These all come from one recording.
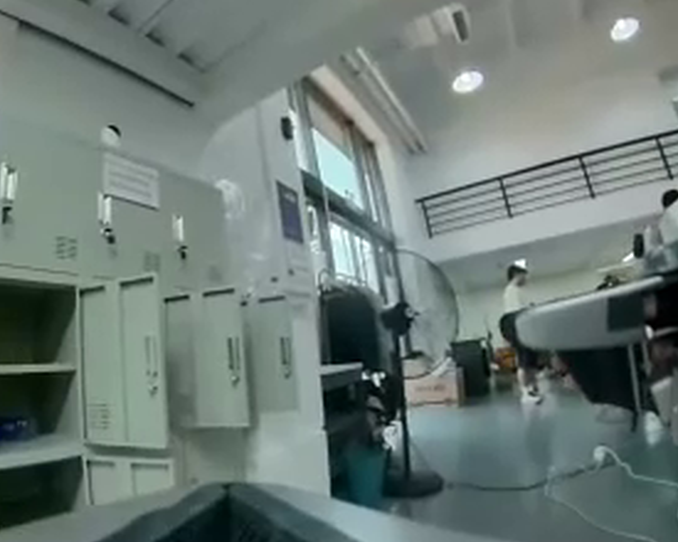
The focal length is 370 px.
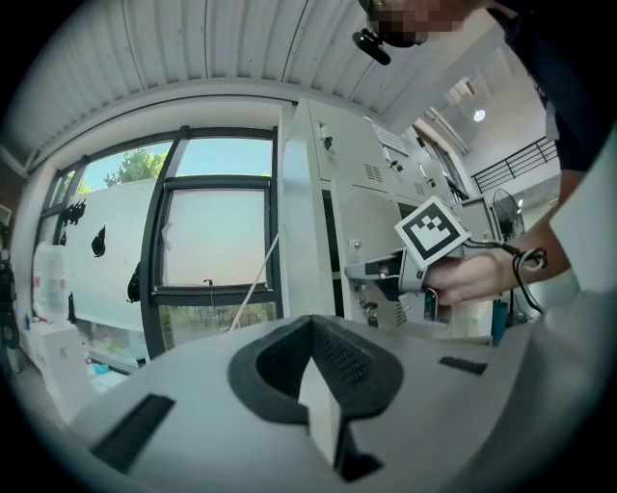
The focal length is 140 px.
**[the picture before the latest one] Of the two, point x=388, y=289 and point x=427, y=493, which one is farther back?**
point x=388, y=289

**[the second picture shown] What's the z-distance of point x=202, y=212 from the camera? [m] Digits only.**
0.9

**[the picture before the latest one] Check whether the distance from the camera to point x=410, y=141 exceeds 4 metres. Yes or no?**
Yes

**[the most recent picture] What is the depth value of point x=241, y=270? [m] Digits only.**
0.9

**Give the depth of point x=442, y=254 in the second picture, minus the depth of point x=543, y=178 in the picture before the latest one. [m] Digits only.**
-5.8

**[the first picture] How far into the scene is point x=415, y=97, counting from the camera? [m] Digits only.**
6.5

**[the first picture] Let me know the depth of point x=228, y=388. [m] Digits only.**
1.0

